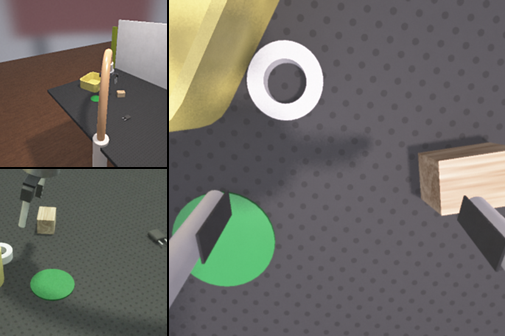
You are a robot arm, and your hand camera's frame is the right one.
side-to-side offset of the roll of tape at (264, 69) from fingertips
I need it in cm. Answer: Left 5.4cm.
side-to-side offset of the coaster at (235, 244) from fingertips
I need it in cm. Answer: Left 8.9cm.
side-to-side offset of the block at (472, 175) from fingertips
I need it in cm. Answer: Right 9.7cm.
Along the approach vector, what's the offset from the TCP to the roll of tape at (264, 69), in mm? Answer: Around 104mm.
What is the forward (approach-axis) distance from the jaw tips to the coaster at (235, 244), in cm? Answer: Around 8.7cm.
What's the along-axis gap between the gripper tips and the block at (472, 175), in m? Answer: Around 0.073m.
